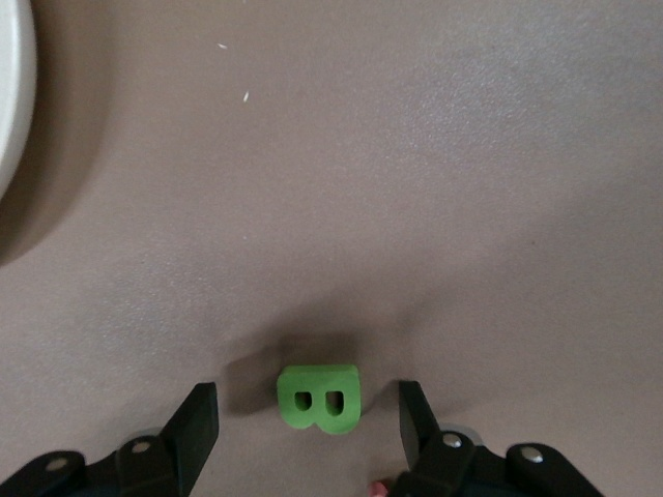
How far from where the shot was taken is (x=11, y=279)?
16.2 cm

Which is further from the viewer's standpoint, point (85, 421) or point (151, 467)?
point (85, 421)

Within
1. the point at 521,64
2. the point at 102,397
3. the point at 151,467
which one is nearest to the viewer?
the point at 151,467

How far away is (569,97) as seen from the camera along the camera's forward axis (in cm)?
14.2

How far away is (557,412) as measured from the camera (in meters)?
0.153

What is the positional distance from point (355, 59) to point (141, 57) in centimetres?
8.2

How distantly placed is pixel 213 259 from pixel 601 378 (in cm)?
15.5

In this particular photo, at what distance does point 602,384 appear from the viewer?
0.151m

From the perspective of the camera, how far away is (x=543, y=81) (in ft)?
0.467

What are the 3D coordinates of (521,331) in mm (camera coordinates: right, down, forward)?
(71, 31, 151)

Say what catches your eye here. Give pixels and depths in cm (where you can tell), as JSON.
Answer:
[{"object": "table", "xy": [414, 155], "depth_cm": 14.8}, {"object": "cream plate", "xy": [13, 92]}]

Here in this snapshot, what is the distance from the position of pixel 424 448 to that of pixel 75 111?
172 mm

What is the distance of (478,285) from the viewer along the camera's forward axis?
151mm

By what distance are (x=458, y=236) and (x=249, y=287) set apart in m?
0.082

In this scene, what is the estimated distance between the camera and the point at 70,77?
15.3 cm

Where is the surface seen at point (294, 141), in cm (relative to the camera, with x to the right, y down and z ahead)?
(-1.5, -4.1, 15.0)

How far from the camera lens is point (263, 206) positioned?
0.153 metres
